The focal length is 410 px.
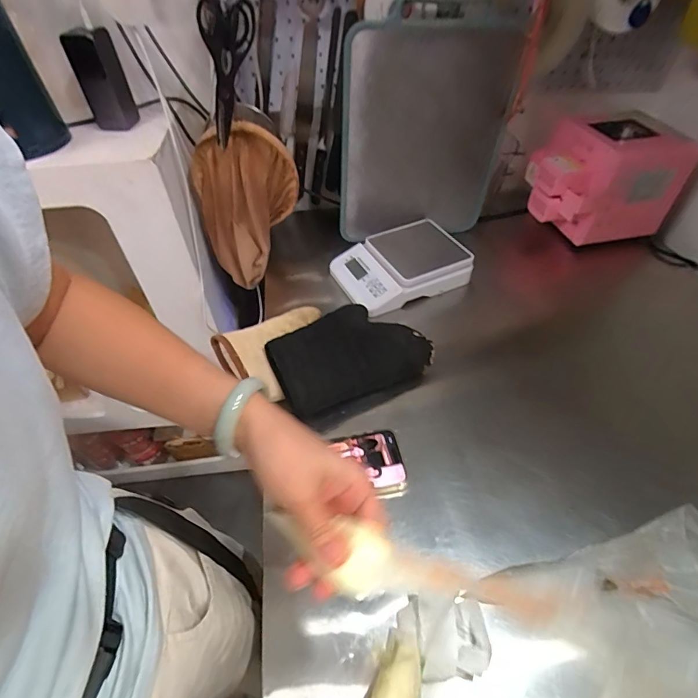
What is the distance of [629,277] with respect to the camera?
31.36 inches

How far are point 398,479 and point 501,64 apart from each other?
0.617 meters

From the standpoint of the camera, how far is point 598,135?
2.370 feet

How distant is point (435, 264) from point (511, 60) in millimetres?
310

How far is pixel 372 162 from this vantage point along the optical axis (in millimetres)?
790

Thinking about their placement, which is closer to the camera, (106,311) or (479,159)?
(106,311)

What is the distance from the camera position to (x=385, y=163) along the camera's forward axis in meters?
0.786

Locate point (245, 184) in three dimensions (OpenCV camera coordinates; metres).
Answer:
(-0.186, -0.296, 0.744)

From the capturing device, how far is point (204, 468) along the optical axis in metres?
1.295

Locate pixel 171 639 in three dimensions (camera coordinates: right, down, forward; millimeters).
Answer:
(-131, 214, 306)

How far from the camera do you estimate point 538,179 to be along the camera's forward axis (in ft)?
2.523

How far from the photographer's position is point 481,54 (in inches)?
23.93

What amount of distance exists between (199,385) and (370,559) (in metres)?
0.173

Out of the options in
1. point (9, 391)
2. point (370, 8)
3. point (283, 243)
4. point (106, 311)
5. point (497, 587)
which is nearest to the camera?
point (9, 391)

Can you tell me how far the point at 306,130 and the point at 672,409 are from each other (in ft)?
3.526

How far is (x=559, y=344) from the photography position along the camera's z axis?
0.961 m

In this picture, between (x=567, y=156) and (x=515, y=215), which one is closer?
(x=567, y=156)

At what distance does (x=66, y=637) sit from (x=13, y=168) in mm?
255

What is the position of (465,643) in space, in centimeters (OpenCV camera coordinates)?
(10.8, 27.3, 38.4)

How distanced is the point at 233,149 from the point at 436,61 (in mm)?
357

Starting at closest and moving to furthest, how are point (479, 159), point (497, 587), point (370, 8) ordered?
1. point (497, 587)
2. point (370, 8)
3. point (479, 159)

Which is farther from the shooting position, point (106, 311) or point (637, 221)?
point (637, 221)

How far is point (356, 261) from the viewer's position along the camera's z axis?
755mm
